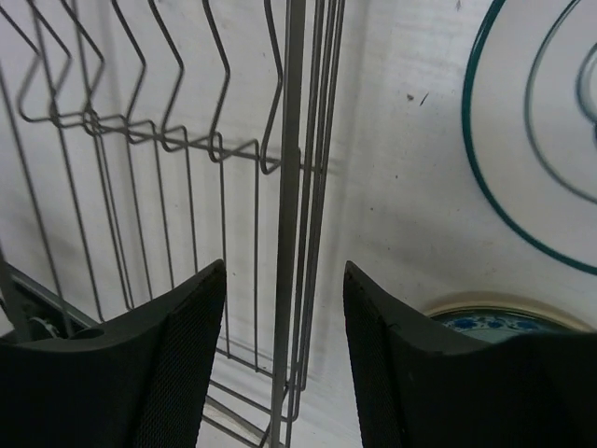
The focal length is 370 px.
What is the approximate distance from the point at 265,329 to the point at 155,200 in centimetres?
15.6

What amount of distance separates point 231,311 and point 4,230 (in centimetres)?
39.7

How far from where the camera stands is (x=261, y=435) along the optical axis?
0.40 m

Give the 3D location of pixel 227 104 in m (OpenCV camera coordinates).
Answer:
(-0.052, -0.090, 0.262)

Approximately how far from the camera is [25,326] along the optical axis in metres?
0.50

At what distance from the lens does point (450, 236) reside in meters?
0.22

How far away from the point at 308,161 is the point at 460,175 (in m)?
0.09

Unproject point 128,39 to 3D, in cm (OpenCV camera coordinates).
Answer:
(-13.3, -14.8, 28.1)

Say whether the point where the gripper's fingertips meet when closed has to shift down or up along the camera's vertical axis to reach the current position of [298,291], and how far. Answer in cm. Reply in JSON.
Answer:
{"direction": "down", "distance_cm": 3.3}

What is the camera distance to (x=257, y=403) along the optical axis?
38.2 centimetres

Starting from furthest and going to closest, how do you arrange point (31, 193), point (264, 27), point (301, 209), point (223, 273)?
point (31, 193) → point (301, 209) → point (264, 27) → point (223, 273)

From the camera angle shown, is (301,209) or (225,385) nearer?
(301,209)

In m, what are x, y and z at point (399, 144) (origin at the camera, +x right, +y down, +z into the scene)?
(0.060, -0.051, 0.218)

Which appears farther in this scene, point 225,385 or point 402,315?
point 225,385

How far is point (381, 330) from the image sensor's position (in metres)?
0.08

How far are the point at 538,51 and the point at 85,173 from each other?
0.39 metres

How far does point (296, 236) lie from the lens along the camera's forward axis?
0.28 m

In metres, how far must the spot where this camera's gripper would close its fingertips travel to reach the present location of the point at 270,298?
0.17

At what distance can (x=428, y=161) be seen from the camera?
8.41 inches

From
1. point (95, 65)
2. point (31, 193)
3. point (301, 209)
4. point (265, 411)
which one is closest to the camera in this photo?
point (301, 209)

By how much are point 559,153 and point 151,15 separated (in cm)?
27.9

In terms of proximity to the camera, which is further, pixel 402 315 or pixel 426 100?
pixel 426 100

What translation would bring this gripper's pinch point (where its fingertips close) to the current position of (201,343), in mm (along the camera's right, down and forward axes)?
(-24, 19, -35)

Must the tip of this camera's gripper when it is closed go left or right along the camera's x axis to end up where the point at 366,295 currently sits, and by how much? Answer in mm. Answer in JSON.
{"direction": "right", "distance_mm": 26}

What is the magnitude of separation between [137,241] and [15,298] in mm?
285

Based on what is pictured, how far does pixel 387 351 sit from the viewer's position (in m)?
0.08

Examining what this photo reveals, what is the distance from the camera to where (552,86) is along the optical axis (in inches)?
6.87
